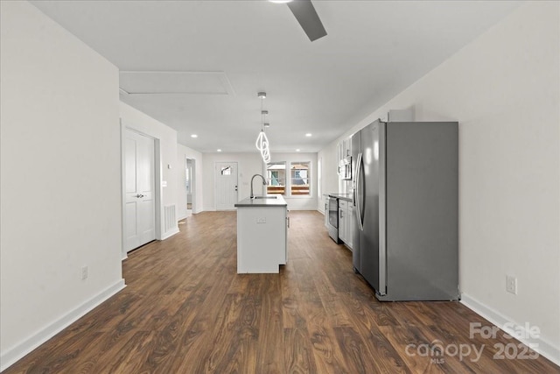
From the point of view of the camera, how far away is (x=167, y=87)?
3789mm

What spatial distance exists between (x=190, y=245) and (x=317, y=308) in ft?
11.2

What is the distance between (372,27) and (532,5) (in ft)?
3.60

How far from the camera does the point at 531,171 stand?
204 centimetres

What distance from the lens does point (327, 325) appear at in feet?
7.69

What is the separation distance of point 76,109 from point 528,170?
12.3 feet

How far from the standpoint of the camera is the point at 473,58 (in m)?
2.62

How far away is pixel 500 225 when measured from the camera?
7.66ft

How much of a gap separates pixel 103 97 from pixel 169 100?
4.88 ft

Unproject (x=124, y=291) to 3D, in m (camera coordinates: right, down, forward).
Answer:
(-1.74, 1.16, 3.13)

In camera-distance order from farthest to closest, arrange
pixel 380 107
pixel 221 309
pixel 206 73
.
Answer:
1. pixel 380 107
2. pixel 206 73
3. pixel 221 309

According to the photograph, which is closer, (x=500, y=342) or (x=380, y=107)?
(x=500, y=342)

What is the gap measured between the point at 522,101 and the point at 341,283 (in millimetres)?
2424

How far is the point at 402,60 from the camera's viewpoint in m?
3.06

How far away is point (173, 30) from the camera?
2.42 m

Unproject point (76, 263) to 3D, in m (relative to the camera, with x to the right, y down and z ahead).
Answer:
(-1.83, 0.68, 2.52)

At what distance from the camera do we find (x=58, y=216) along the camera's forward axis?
2.32m

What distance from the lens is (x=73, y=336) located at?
221 cm

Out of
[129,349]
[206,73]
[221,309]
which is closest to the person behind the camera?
[129,349]

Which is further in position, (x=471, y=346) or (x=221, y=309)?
(x=221, y=309)

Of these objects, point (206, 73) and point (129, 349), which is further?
point (206, 73)

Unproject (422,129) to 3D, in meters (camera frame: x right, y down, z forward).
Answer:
(1.43, -0.58, 2.82)

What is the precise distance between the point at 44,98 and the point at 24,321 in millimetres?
1652
